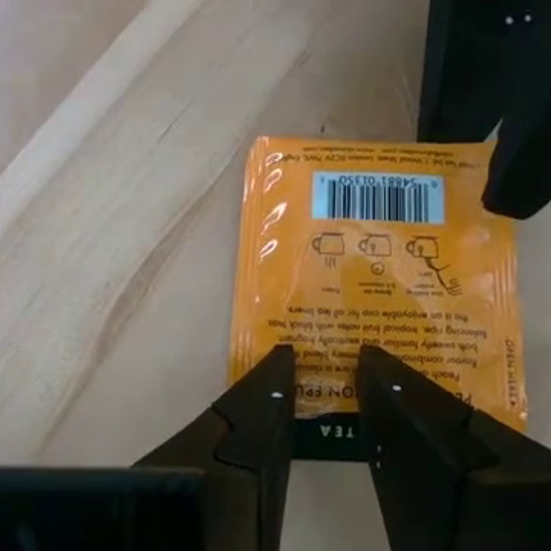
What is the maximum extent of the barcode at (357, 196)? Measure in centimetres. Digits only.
2.7

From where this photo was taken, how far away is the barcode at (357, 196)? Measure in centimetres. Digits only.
10.4

